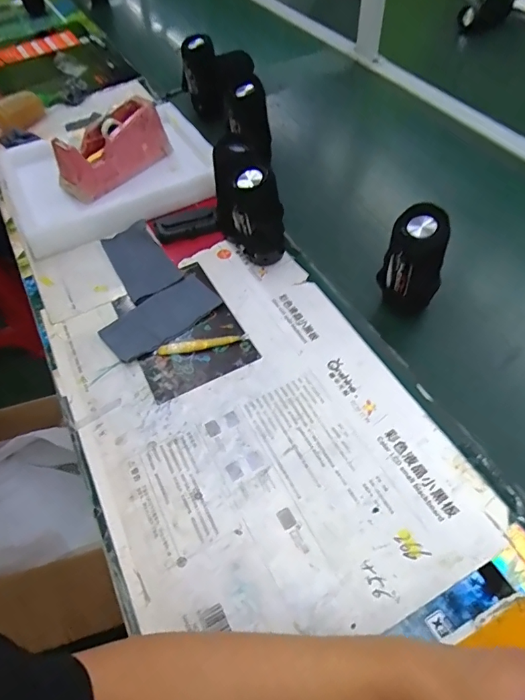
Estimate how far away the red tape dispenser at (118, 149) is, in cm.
79.7
